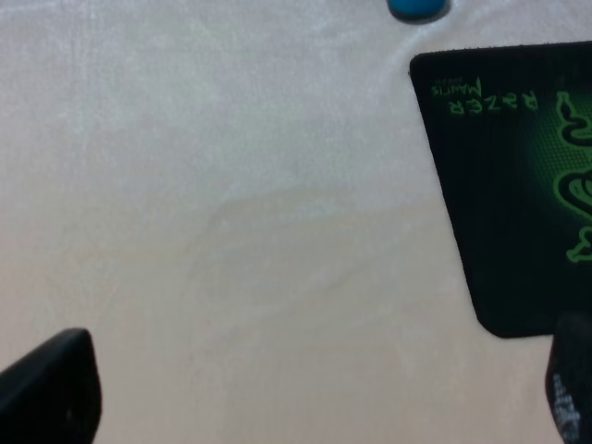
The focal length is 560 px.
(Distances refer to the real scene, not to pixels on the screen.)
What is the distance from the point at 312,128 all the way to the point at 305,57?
0.076 metres

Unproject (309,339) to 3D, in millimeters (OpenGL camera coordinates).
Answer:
(8, -77, -359)

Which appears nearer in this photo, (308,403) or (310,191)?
(308,403)

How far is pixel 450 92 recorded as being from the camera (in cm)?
46.4

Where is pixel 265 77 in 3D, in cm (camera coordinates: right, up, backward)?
(-2.5, 11.9, -47.1)

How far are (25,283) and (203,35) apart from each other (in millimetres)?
255

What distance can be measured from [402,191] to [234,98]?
156 millimetres

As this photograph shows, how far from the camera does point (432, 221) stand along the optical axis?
0.403 meters

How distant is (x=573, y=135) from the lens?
0.442 m

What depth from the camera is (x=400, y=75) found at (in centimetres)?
47.3

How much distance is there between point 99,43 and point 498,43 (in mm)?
344

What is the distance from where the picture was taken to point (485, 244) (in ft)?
1.293

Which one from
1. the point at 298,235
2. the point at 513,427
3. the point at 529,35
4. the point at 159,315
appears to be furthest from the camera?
the point at 529,35

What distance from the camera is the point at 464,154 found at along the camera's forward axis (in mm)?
432

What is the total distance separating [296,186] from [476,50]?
8.24 inches

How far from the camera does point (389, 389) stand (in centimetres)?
34.4

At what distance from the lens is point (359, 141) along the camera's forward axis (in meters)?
0.438

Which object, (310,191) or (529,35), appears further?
(529,35)

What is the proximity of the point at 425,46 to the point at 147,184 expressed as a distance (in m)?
0.265

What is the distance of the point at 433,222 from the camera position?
0.403 metres

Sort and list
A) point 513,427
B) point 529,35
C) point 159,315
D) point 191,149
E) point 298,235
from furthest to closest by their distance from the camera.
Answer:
1. point 529,35
2. point 191,149
3. point 298,235
4. point 159,315
5. point 513,427

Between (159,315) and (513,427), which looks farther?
(159,315)

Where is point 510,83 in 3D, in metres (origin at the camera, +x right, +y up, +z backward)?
(0.177, 0.112, -0.469)
